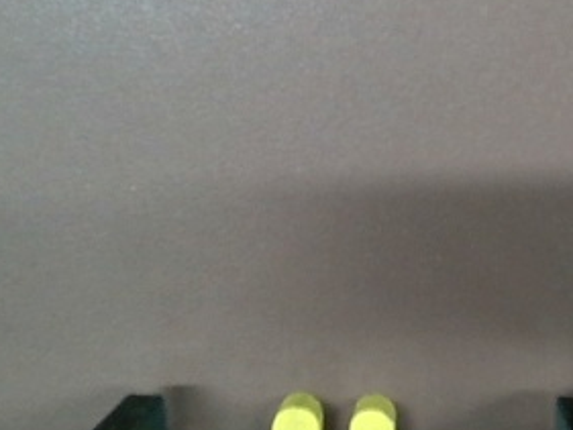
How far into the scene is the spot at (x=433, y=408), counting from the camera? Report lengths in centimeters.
15.7 cm
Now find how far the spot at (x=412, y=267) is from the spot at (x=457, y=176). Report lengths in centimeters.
2.0 cm
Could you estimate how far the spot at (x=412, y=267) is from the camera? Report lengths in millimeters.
153 mm
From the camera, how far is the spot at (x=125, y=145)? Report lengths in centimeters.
15.8 cm
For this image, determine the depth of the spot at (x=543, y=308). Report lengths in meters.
0.150 m
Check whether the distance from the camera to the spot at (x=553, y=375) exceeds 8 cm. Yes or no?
yes
